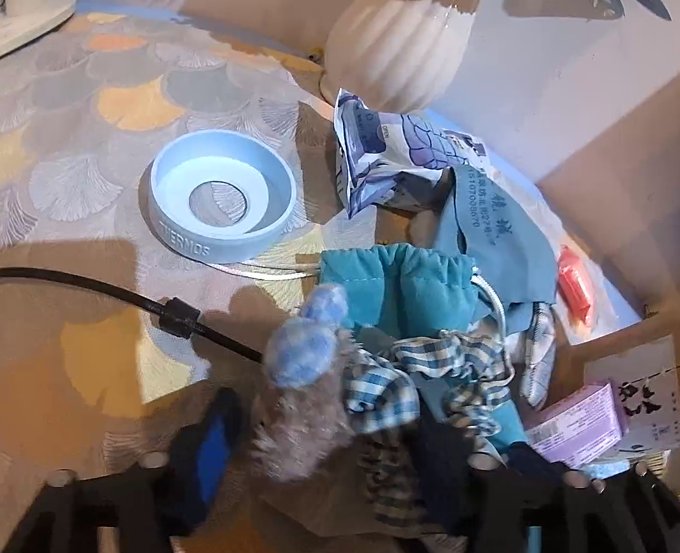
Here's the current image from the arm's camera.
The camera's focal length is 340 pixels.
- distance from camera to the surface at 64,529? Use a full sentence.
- The estimated depth of the surface at 64,529 from the camera is 0.037m.
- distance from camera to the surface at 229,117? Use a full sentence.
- The estimated depth of the surface at 229,117 from the camera is 0.178m.
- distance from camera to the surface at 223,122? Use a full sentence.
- The estimated depth of the surface at 223,122 from the camera is 0.175m.
